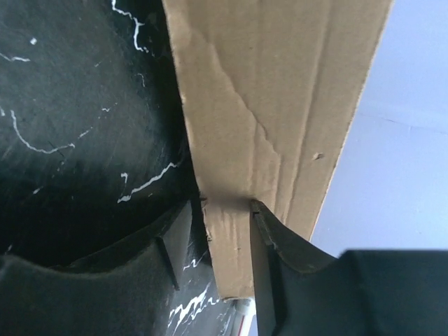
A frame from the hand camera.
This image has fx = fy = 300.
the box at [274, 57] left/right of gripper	right
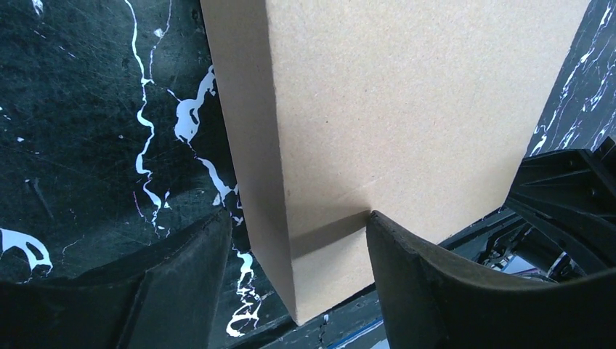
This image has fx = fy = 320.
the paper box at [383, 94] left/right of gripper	right
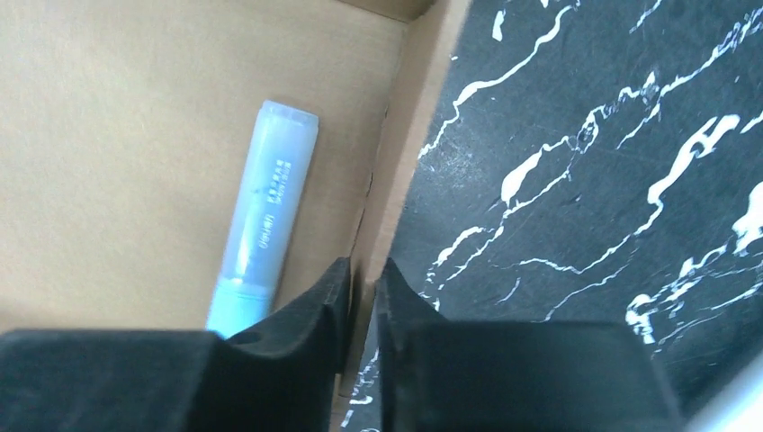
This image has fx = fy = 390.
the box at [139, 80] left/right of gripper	left
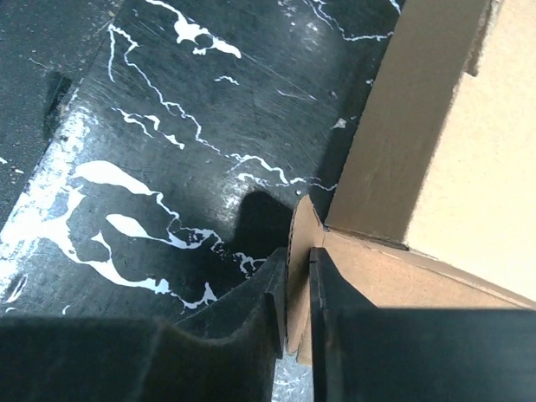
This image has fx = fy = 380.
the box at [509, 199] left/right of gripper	right
